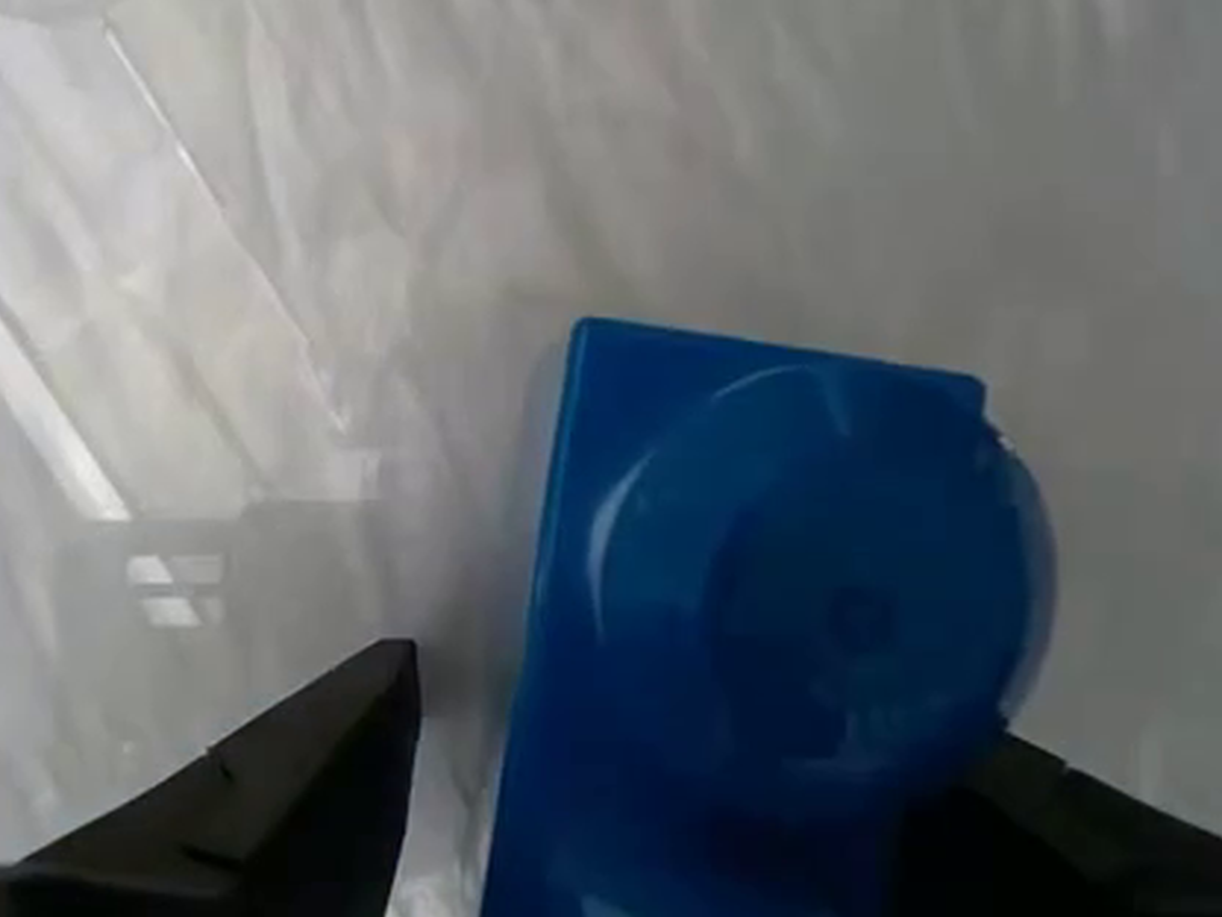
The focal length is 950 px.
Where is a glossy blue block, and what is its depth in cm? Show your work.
Location: (791, 606)
Edge pixels: (520, 679), (979, 750)
Size in the image = √((979 − 520)² + (750 − 679)²) = 464 px
Actual size ≈ 3.3 cm
Depth = focal length × actual size / size in the image = 950 × 3.3 / 464 = 6.8 cm
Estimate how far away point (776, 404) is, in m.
0.067
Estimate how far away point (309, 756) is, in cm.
7.6
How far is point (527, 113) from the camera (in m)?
0.106
